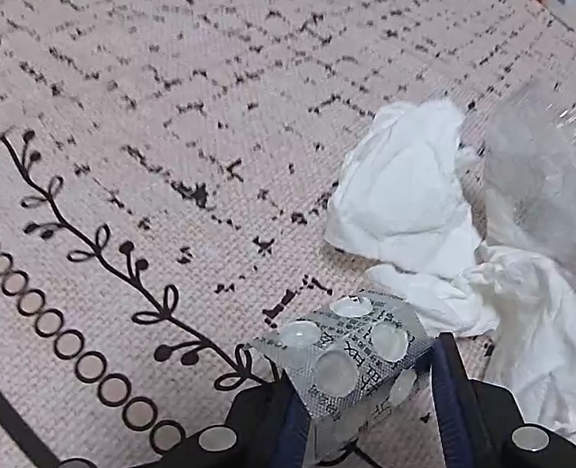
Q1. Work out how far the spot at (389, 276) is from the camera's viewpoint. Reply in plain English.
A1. The camera is separated from the spot at (389, 276) by 15.6 cm.

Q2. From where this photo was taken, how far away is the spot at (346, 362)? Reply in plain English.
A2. The range from the camera to the spot at (346, 362) is 11.1 cm.

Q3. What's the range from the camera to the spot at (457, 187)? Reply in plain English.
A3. The depth of the spot at (457, 187) is 17.4 cm.

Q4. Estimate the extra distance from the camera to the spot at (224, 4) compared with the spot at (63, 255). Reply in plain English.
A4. Seen from the camera, the spot at (224, 4) lies further off than the spot at (63, 255) by about 15.1 cm.

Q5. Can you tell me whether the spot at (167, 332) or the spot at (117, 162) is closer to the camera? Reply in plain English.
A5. In the comparison between the spot at (167, 332) and the spot at (117, 162), the closer to the camera is the spot at (167, 332).

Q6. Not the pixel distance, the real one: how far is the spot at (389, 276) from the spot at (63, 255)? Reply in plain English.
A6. As the crow flies, the spot at (389, 276) to the spot at (63, 255) is 11.5 cm.

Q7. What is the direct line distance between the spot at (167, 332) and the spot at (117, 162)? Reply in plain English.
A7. In the real scene, the spot at (167, 332) and the spot at (117, 162) are separated by 8.4 cm, point to point.

